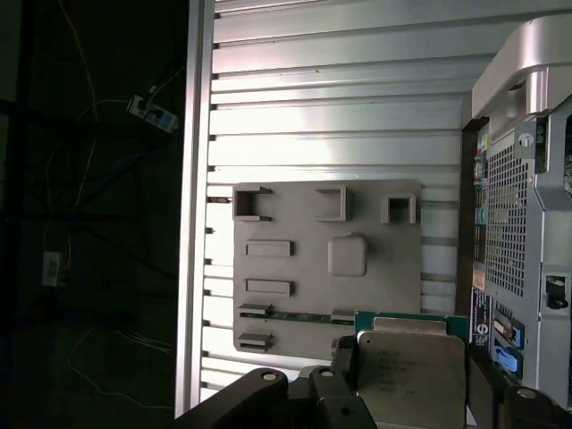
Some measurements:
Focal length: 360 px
**Question:** From this photo, how wide is the grey fixture tray at <295, 215>?
a) 21 cm
b) 41 cm
**Answer:** a

**Question:** Which one is less deep in the scene, the computer case at <523, 224> or the ribbed aluminium table at <340, 107>?
a) the computer case
b) the ribbed aluminium table
**Answer:** a

**Question:** From the camera, how far is the cpu at <411, 380>?
a) 24 cm
b) 13 cm
**Answer:** b

**Question:** Estimate the true distance between the grey fixture tray at <295, 215> and the computer case at <523, 224>.
a) 6 cm
b) 9 cm
c) 23 cm
d) 15 cm
**Answer:** c

